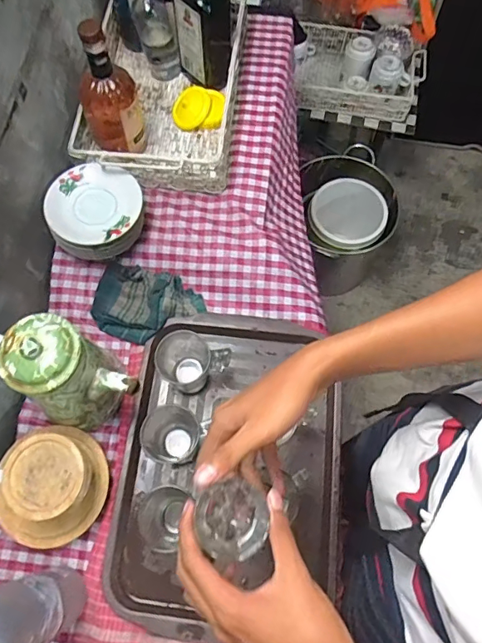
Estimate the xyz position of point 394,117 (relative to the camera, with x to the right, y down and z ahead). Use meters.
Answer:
(0.435, -0.579, 1.343)

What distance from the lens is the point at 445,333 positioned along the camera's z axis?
38.5 centimetres

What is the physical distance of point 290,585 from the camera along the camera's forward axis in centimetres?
33.3

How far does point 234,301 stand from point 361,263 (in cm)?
95.9

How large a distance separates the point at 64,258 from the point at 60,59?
0.320 metres

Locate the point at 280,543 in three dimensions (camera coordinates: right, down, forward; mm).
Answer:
(29, 162, 351)

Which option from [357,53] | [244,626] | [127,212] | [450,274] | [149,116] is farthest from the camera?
[450,274]

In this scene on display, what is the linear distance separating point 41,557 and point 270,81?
89.7cm

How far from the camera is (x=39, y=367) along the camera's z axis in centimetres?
53.6

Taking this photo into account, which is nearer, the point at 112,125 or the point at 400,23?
the point at 112,125

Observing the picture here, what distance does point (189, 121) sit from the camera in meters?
0.842

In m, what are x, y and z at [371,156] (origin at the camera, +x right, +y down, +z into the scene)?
(0.392, -0.494, 1.418)

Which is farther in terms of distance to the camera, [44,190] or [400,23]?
[400,23]

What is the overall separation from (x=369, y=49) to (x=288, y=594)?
1371mm

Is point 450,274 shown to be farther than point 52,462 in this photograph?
Yes

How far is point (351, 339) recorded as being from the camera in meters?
0.390

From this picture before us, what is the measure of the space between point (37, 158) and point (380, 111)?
0.991m

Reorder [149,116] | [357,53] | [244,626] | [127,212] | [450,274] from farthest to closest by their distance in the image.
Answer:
[450,274] → [357,53] → [149,116] → [127,212] → [244,626]

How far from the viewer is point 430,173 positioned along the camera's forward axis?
183.0cm

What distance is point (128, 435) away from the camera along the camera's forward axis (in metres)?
0.705

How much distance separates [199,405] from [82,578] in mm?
278

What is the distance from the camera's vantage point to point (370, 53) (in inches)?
50.65

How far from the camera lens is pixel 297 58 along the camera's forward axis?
4.632 feet
